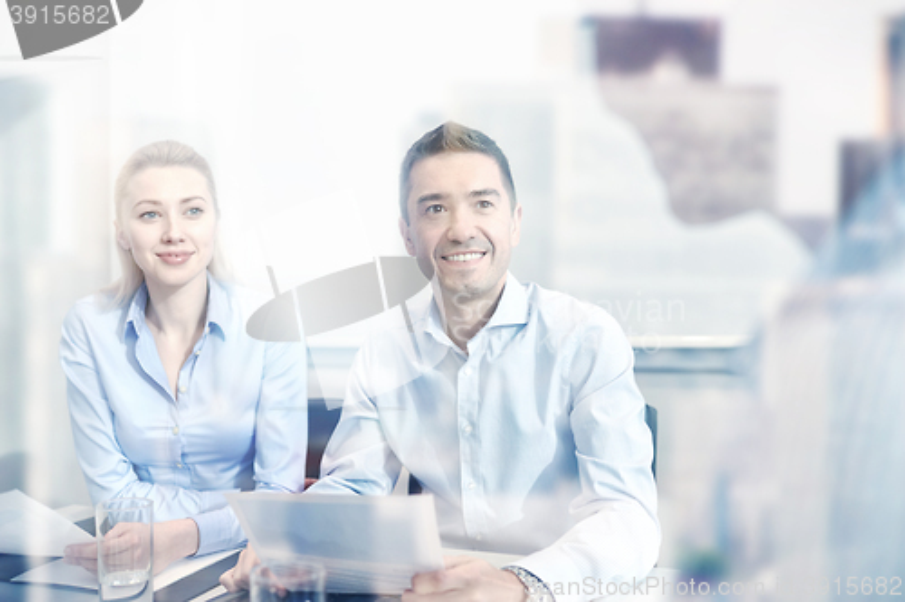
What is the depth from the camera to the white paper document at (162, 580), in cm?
113.6
